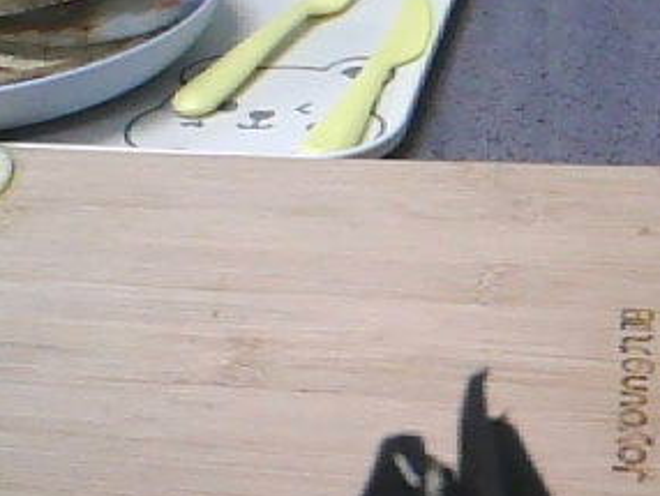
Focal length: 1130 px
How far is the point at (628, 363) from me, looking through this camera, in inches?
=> 13 in
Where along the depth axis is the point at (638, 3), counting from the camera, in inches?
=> 22 in
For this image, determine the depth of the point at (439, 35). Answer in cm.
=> 53 cm
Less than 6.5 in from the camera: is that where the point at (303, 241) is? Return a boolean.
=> False
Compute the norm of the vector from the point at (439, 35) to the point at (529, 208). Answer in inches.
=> 7 in
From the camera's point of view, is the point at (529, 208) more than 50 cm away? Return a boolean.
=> False
